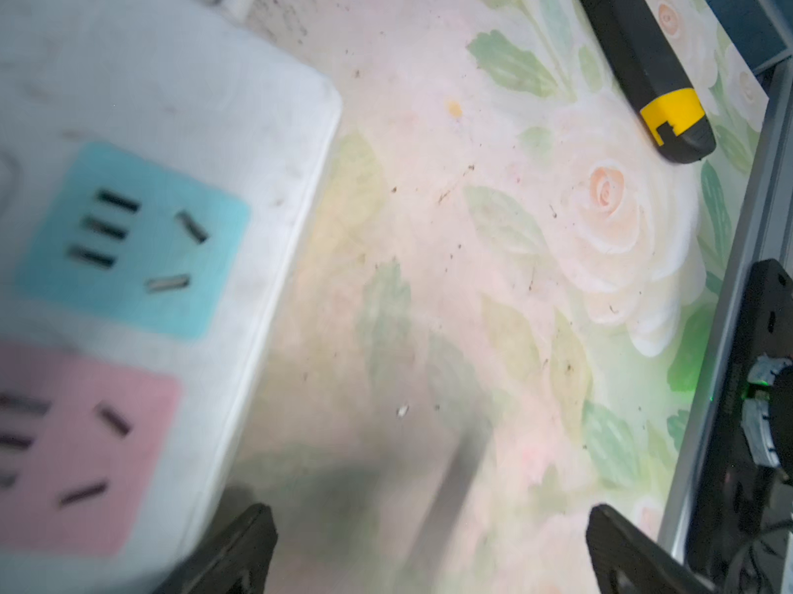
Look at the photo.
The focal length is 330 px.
Estimate the left/right move needed to align the gripper with the yellow-and-black utility knife. [millimeters]

Right by 120mm.

Seen from my wrist camera, is the yellow-and-black utility knife above or below my line, and how far (millimeters)?

Up by 117mm.

What distance separates the yellow-and-black utility knife from the camera (millimeters)?

About 186mm.

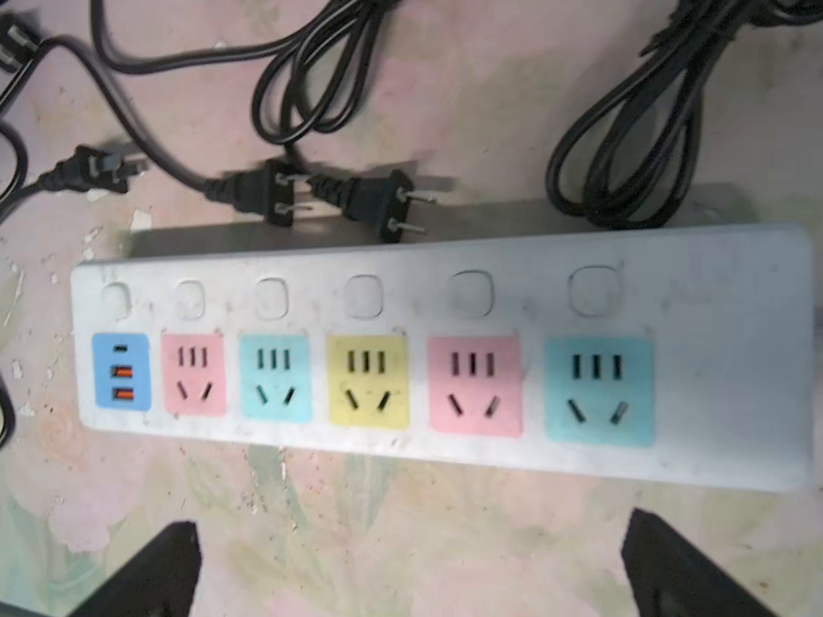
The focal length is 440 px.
Estimate the left/right move needed to align the gripper with the power strip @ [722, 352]. [millimeters]

Right by 98mm.

Seen from my wrist camera, is the power strip above or below my line, and how far (millimeters)?

Up by 8mm.

What distance separates the power strip from the camera (millimeters)?

About 136mm.

